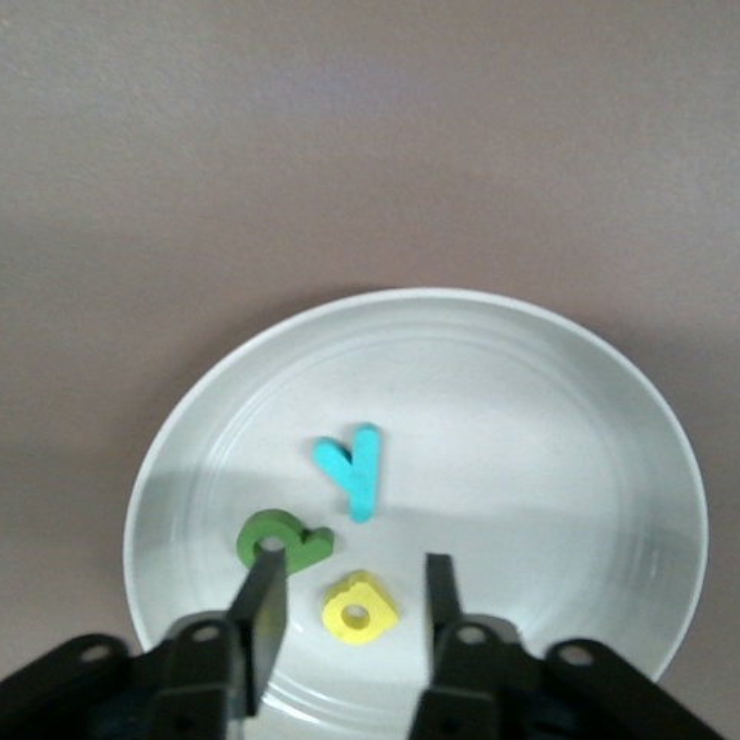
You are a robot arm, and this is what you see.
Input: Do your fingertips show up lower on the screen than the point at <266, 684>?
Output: No.
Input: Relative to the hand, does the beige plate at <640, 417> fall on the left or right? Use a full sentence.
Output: For alignment with the beige plate at <640, 417>, the direction of travel is right.
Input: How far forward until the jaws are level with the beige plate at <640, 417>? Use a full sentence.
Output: The approach depth from the fingertips to the beige plate at <640, 417> is about 3.8 cm.
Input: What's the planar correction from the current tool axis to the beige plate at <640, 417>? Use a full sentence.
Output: Aligning the claw with the beige plate at <640, 417> in gripper coordinates takes 9.2 cm right and 4.1 cm up.
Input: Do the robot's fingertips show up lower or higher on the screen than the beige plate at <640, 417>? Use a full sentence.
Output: The robot's fingertips are lower in the image.
